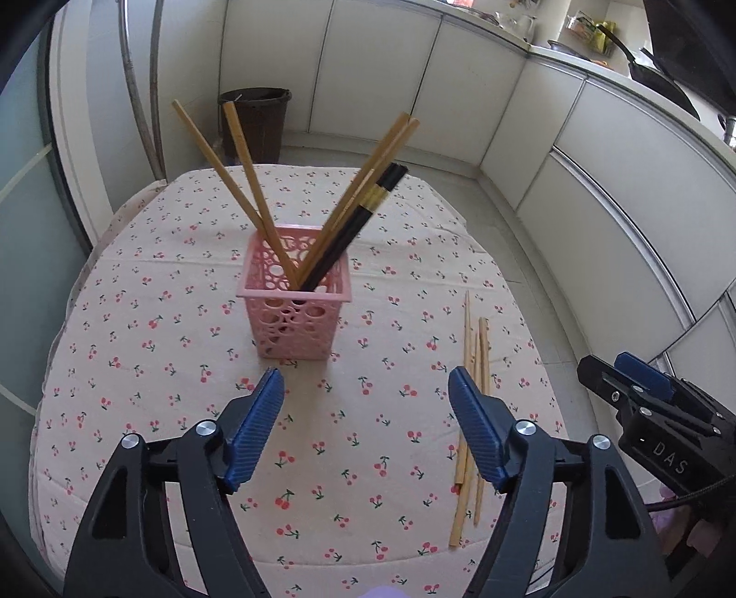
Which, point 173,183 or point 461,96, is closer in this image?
point 173,183

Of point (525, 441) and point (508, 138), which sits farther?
point (508, 138)

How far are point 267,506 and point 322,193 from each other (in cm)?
42.0

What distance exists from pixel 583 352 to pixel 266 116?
1.213 m

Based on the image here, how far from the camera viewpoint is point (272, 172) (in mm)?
441

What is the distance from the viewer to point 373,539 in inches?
6.69

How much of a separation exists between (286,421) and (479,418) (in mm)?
187

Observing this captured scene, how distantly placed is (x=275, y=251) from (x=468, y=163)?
1289 mm

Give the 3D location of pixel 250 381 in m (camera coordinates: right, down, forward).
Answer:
(-0.108, 0.074, 0.235)

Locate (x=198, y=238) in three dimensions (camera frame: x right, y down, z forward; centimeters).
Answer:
(-22.5, -8.1, 32.3)

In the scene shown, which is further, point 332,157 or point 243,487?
point 332,157

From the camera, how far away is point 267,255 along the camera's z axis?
0.222 meters

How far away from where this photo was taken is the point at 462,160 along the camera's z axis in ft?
3.903

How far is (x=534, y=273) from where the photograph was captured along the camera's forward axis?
90.7 centimetres

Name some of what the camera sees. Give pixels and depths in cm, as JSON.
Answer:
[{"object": "pink perforated holder", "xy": [297, 308], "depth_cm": 19.3}, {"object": "cherry-print tablecloth", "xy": [161, 299], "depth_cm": 25.8}]

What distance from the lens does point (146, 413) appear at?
0.184m

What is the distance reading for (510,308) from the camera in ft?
1.215

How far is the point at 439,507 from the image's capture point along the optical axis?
196 millimetres
